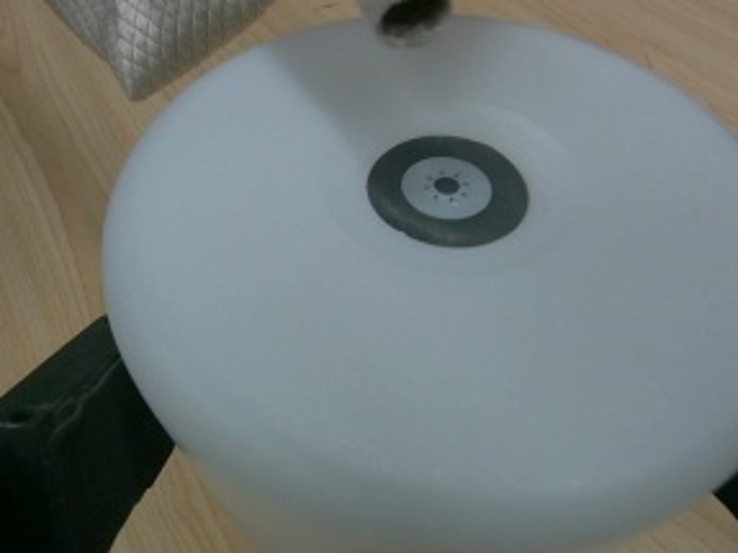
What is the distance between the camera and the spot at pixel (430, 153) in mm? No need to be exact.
Roughly 66 mm
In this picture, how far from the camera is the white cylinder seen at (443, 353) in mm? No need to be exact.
Roughly 50 mm
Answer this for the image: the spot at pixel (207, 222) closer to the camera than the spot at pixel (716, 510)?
Yes
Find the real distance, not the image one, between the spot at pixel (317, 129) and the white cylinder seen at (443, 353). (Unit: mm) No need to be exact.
Roughly 34 mm
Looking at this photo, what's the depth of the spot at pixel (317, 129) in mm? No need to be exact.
Roughly 69 mm
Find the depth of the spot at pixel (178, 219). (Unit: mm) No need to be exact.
Roughly 61 mm
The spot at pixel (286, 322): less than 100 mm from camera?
Yes
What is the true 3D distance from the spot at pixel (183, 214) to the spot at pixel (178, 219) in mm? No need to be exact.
Roughly 1 mm
